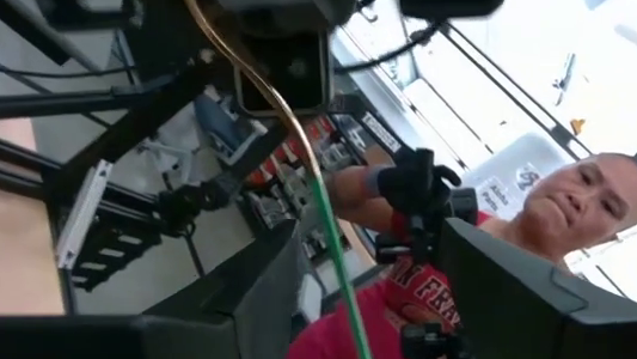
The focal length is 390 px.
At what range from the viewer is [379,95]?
5023 mm

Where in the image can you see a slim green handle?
(342, 286)

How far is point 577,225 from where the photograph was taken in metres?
0.627

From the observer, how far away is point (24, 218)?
51.7 centimetres

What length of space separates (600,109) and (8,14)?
11.507ft

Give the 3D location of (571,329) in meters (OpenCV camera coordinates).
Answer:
(0.037, 0.022, 0.055)

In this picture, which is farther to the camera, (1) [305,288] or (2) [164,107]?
(1) [305,288]

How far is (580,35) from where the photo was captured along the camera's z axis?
7.620ft

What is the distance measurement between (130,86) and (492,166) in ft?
8.979

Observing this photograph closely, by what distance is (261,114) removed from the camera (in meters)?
0.198

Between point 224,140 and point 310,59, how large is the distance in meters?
2.557

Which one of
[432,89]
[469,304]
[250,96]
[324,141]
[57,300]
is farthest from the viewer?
[432,89]

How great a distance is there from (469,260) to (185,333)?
0.212 feet

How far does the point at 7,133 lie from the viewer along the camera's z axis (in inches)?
22.52

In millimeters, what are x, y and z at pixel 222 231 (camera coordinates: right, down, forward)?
(-741, 403, 3054)

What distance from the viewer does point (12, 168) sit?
0.538 meters

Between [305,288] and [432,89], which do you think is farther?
[432,89]

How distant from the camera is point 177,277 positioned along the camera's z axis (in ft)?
7.349
